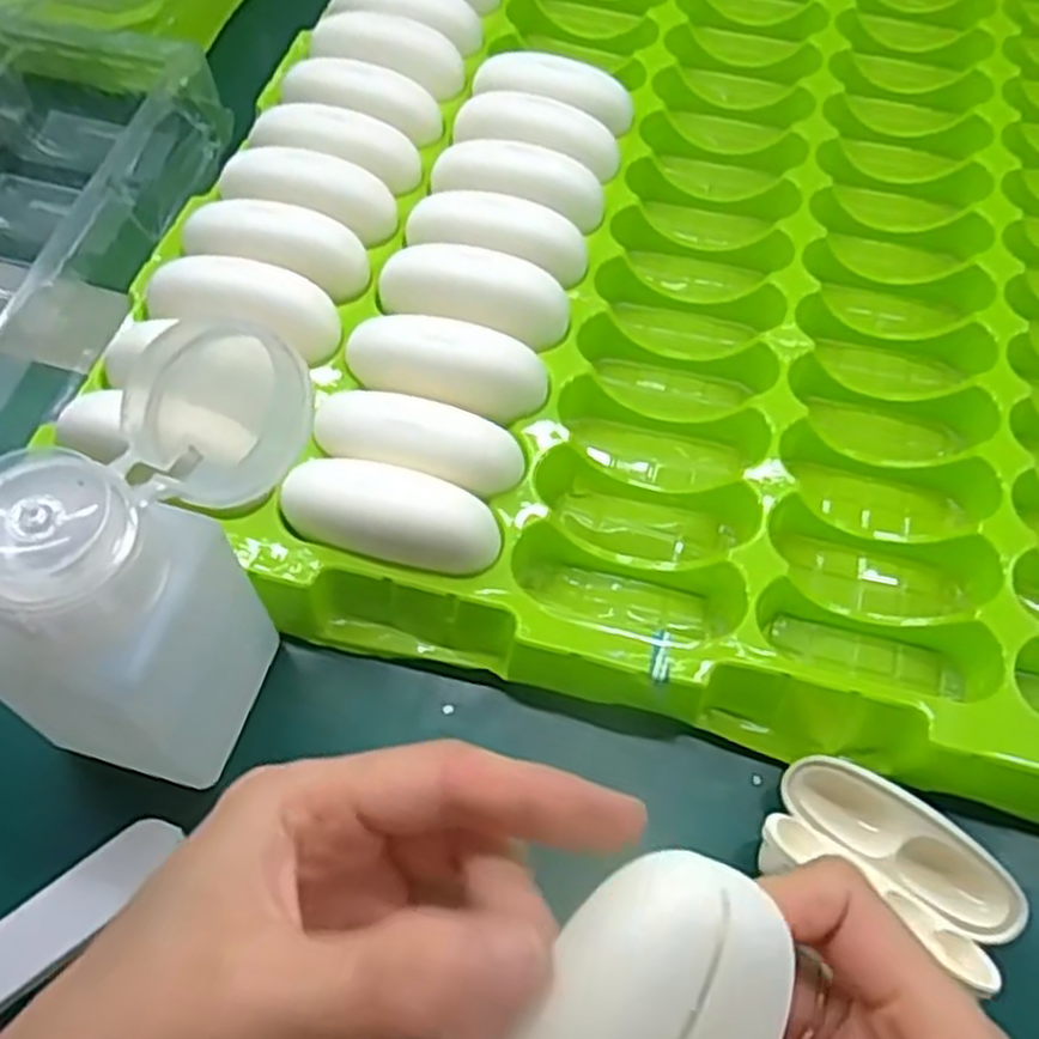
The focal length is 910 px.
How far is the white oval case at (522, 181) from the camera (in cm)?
35.9
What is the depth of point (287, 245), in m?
0.318
